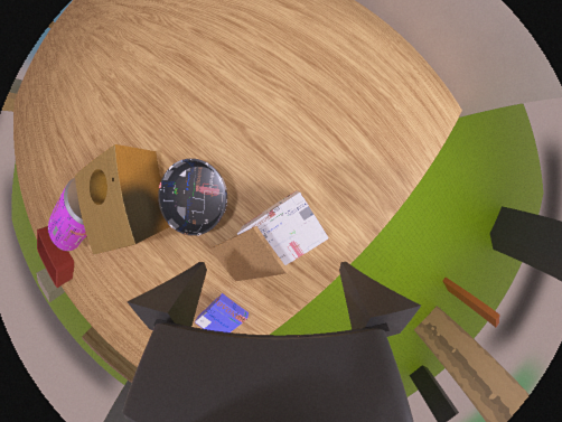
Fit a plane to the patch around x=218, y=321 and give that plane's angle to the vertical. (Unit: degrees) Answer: 90
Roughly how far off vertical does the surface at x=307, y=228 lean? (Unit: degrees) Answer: 90
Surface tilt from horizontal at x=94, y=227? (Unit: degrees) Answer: 0
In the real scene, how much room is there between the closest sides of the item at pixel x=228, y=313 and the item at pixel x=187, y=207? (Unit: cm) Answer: 8.4
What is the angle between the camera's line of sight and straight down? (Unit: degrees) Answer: 10
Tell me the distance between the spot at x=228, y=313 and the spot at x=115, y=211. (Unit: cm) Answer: 17.3
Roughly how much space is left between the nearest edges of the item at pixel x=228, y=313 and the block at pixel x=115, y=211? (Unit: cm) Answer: 10.3
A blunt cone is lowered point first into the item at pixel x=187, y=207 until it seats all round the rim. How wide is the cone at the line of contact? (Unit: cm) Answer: 7.4
